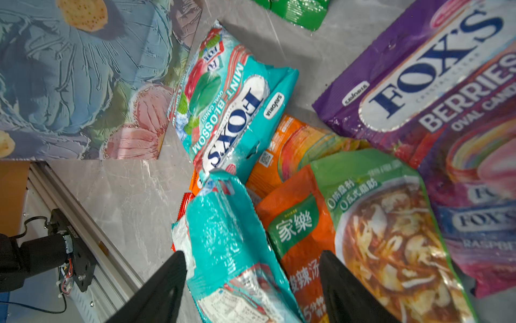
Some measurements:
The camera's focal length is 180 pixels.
How far off is the green packet at pixel (x=305, y=12) from whoever took this picture in inches? Answer in a sentence.
From where the picture was taken, the green packet at pixel (x=305, y=12) is about 6.9 in away.
Is the green packet at pixel (x=305, y=12) leftwards compared to the claw?
no
Left or right: which way must the jaws travel to line up with the teal packet at pixel (x=232, y=94)? Answer in a sentence.
To reach the teal packet at pixel (x=232, y=94), the hand has to go left.
how far till the fingertips are even with the teal packet at pixel (x=232, y=94)
Answer in inches. Answer in a sentence.
To be level with the teal packet at pixel (x=232, y=94), the gripper must still advance 4.8 in.
